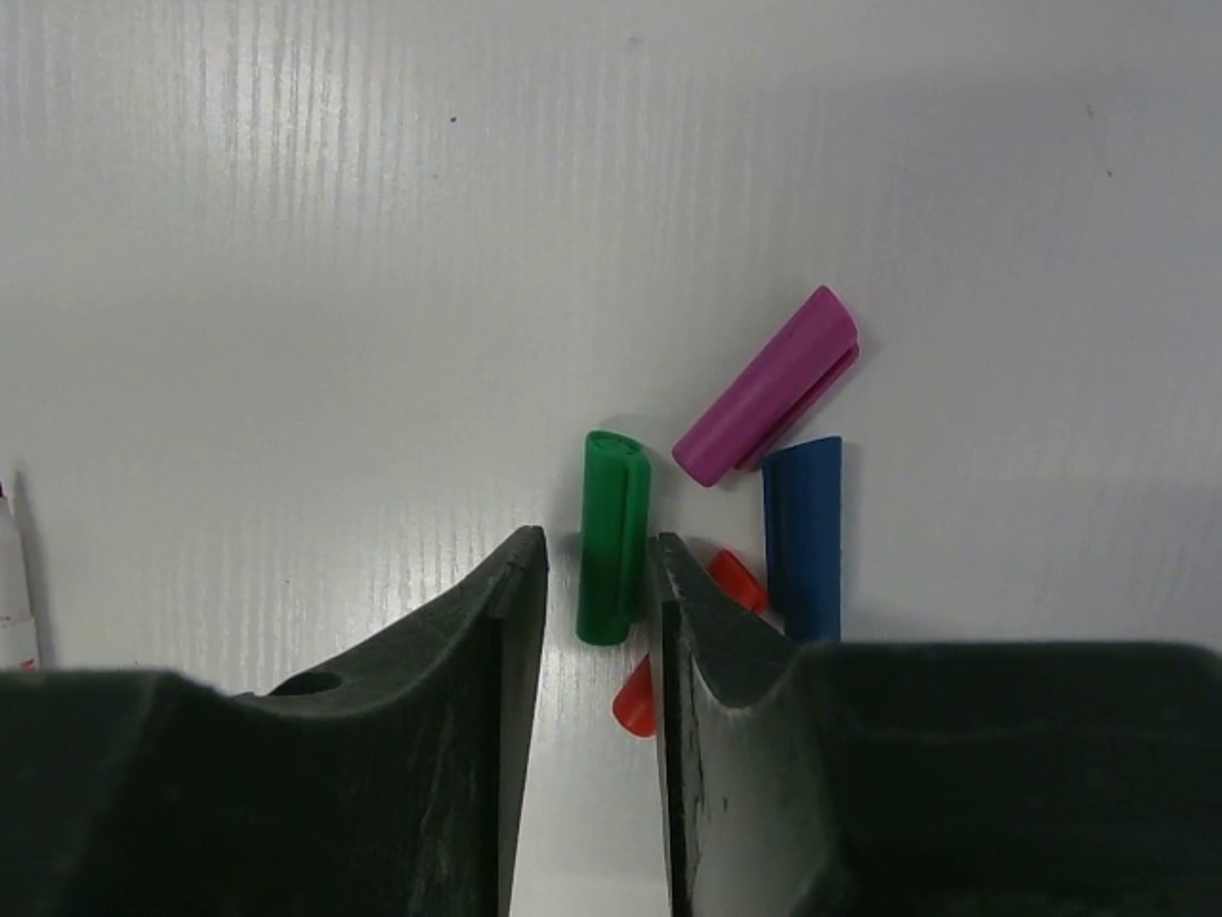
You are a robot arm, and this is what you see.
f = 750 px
(1) In a horizontally mirrored copy of this shot, the green cap seen at (617, 467) sits on which side of the purple cap seen at (808, 354), right or left?
[1] right
[2] left
Solution: 1
(2) Would it be wrong to deny that the purple cap seen at (808, 354) is to the right of the green cap seen at (617, 467), from the camera's perspective?
[1] yes
[2] no
Solution: 1
